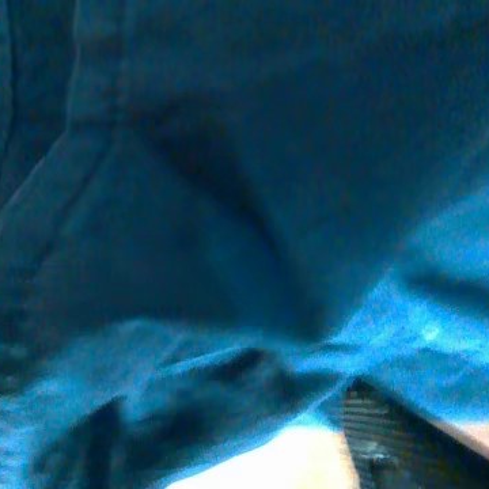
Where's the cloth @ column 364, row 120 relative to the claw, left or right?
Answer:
right
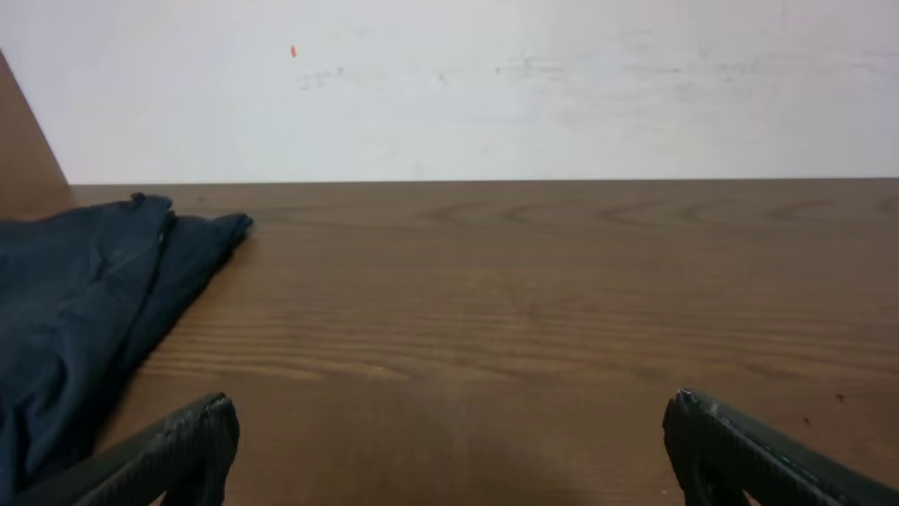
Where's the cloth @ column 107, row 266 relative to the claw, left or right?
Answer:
left
